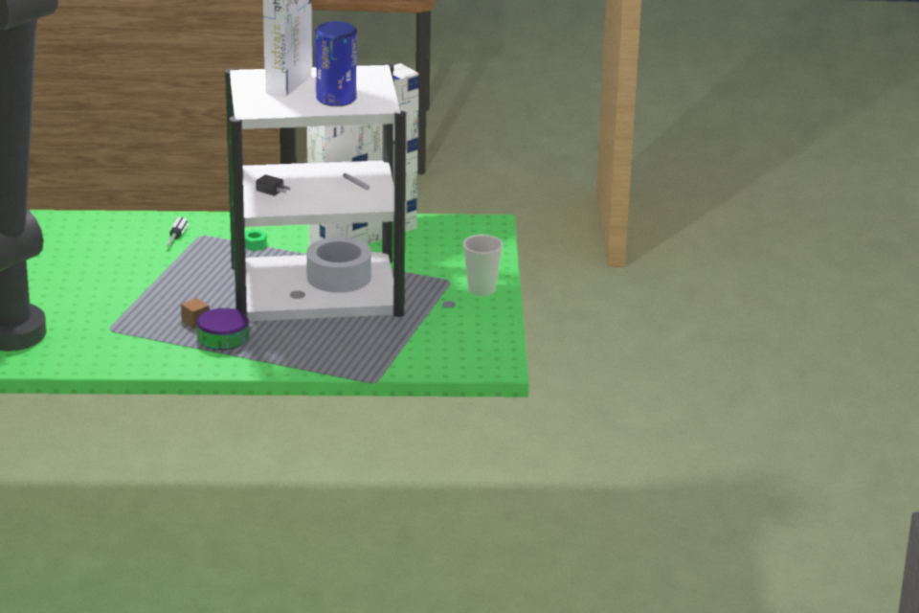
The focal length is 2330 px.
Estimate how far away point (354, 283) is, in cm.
387.6
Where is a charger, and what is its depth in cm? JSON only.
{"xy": [271, 185], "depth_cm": 378.6}
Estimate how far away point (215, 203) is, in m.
5.36
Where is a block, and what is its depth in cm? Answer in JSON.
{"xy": [192, 311], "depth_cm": 378.0}
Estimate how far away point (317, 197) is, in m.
3.79
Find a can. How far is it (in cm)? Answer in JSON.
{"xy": [222, 329], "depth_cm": 372.8}
